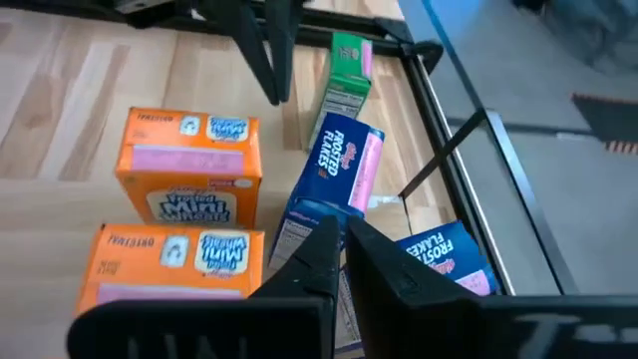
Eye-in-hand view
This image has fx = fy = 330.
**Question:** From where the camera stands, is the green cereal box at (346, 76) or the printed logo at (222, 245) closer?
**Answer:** printed logo

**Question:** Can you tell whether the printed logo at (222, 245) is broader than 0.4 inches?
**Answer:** Yes

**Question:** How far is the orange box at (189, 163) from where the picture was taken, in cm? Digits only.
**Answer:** 16.6

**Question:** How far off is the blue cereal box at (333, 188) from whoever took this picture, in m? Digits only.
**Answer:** 0.180

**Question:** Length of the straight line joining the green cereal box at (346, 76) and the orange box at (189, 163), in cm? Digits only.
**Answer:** 18.6

